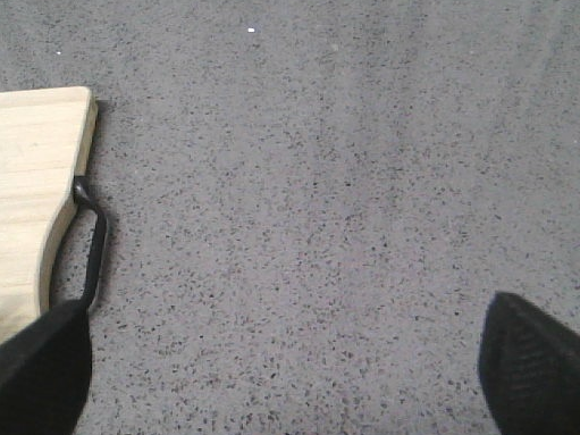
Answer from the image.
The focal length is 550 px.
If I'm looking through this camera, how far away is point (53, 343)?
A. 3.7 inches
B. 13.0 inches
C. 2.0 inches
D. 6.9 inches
A

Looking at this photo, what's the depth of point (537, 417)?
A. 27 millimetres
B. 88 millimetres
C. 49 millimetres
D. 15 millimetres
B

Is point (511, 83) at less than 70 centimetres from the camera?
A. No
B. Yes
B

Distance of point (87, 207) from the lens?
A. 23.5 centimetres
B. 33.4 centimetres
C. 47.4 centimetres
B

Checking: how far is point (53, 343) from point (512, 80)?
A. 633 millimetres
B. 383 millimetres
B

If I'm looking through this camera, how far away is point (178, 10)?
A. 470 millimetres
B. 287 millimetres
A

